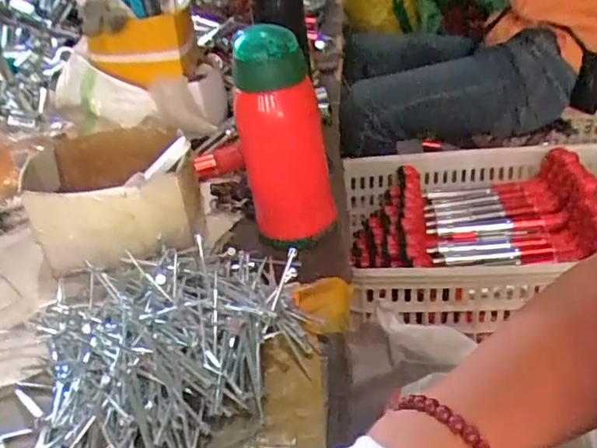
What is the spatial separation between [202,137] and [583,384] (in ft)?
1.924

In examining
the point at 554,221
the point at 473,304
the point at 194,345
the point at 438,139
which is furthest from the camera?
the point at 438,139

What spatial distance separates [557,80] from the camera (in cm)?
139.3

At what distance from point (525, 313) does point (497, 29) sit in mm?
1203

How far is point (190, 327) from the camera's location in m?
0.447

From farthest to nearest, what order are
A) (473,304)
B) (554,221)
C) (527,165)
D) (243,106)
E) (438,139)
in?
(438,139), (527,165), (554,221), (473,304), (243,106)

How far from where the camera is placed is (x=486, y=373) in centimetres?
31.3

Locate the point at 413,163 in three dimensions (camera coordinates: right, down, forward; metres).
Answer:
(0.264, -0.138, 1.326)

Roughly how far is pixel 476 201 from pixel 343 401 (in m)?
0.935

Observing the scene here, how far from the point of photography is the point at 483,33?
1.375 m

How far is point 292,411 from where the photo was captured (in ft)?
1.337

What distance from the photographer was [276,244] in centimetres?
58.4

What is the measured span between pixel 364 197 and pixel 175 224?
877 millimetres

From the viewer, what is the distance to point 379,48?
2.401m

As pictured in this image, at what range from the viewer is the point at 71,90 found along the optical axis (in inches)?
31.25

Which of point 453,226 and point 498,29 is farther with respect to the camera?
point 498,29

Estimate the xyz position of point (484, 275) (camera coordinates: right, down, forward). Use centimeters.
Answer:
(29.8, 8.3, 92.6)

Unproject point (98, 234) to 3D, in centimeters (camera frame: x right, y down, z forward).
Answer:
(-20.0, 1.0, 57.8)

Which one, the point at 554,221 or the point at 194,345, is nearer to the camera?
the point at 194,345

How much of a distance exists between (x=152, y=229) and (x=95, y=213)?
57mm

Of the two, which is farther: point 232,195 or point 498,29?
point 498,29

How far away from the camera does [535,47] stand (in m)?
1.427

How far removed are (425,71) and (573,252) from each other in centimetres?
51.0
